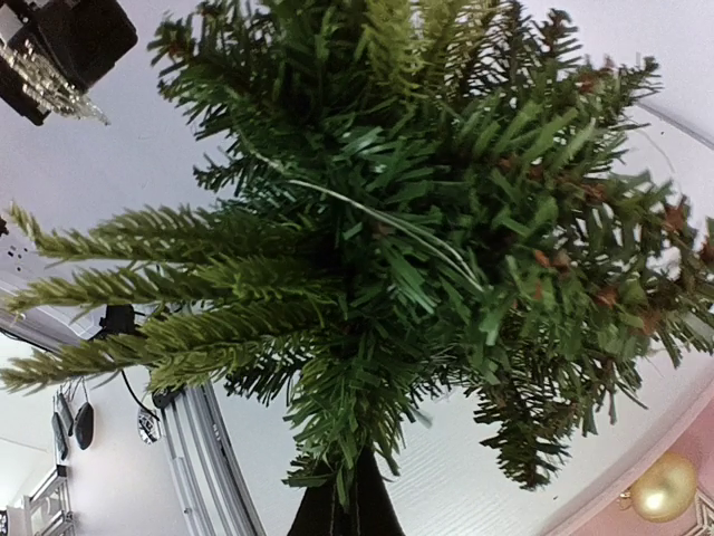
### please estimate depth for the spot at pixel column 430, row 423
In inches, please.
approximately 13.8 inches

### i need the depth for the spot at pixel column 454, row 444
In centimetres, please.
approximately 32.9 centimetres

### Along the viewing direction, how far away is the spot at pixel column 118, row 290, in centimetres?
approximately 7.3 centimetres

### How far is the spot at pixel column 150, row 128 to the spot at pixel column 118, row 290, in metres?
approximately 0.595 metres

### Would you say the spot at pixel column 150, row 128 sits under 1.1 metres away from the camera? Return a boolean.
true

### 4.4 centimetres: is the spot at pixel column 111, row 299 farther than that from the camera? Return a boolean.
true

